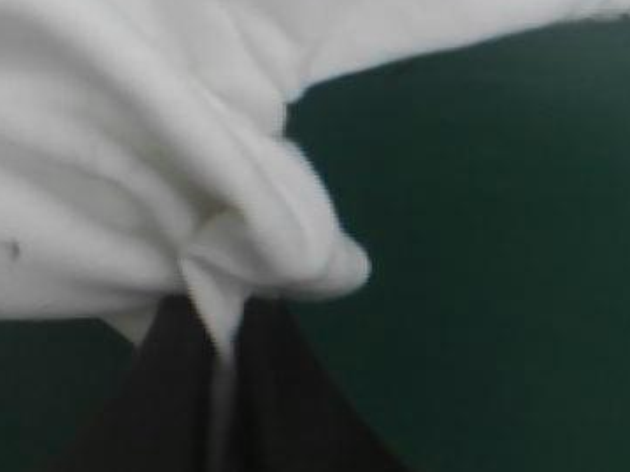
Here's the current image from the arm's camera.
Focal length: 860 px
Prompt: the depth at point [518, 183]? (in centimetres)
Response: 13.3

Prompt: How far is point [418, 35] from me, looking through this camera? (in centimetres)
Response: 12.0

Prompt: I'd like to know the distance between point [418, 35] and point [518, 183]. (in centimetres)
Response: 2.8

